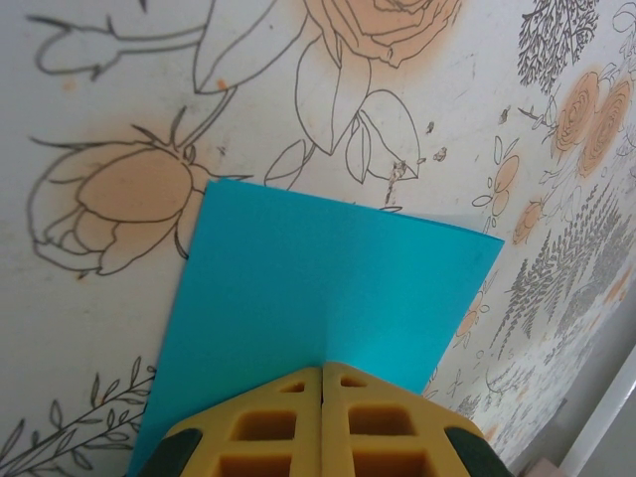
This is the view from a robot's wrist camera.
> How far are the fingers' ends from the blue paper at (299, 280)?
1) 0.067 meters
2) 0.033 meters
3) 0.017 meters
4) 0.008 meters
2) 0.033 meters
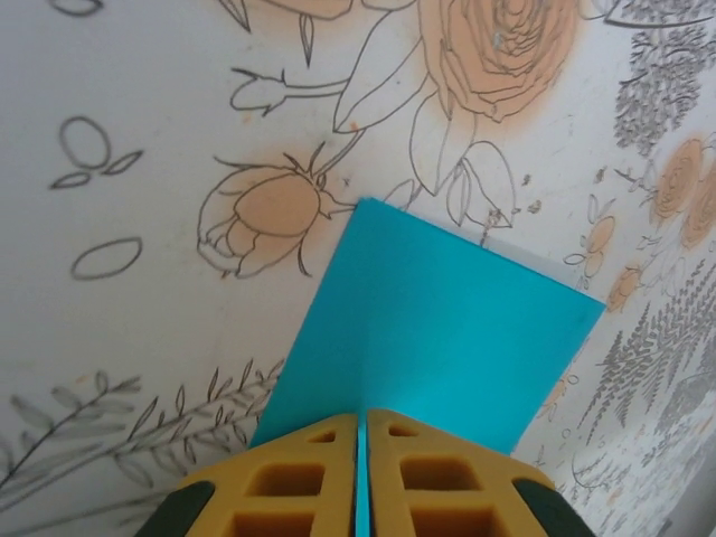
> How far are the fingers' ends from the blue paper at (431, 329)?
1) 0.015 meters
2) 0.009 meters
3) 0.026 meters
3) 0.026 meters
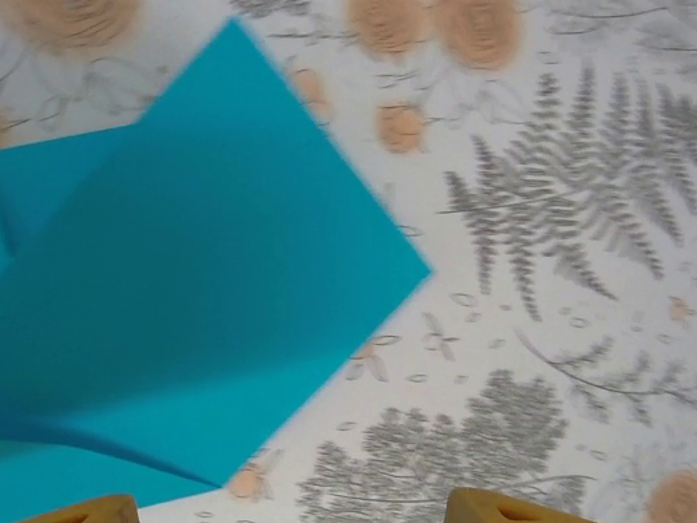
> How far are the fingers' ends from the paper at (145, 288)?
1) 0.061 meters
2) 0.030 meters
3) 0.123 meters
1) 0.061 meters
